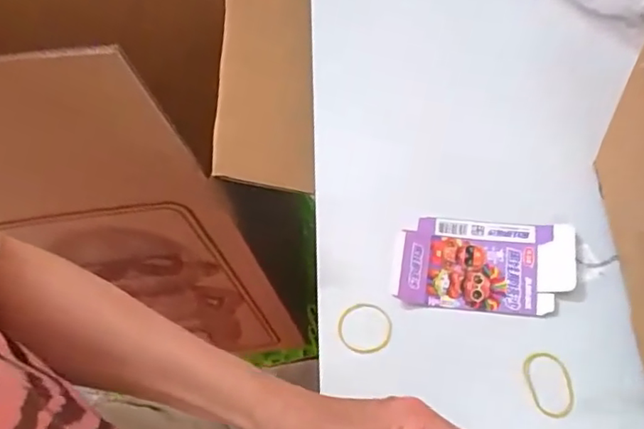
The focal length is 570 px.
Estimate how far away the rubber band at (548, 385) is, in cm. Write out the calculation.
Opposite edges: (537, 351), (562, 419)
True size ≈ 5.5 cm
Size in the image = √((562 − 537)² + (419 − 351)²) = 72 px
Depth = focal length × true size ÷ size in the image = 570 × 5.5 ÷ 72 = 43.5 cm
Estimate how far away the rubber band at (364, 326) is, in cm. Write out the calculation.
Opposite edges: (336, 329), (392, 329)
True size ≈ 4.5 cm
Size in the image = 392 − 336 = 56 px
Depth = focal length × true size ÷ size in the image = 570 × 4.5 ÷ 56 = 45.8 cm
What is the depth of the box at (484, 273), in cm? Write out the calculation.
Opposite edges: (394, 262), (577, 273)
True size ≈ 15.4 cm
Size in the image = √((577 − 394)² + (273 − 262)²) = 183 px
Depth = focal length × true size ÷ size in the image = 570 × 15.4 ÷ 183 = 48.0 cm
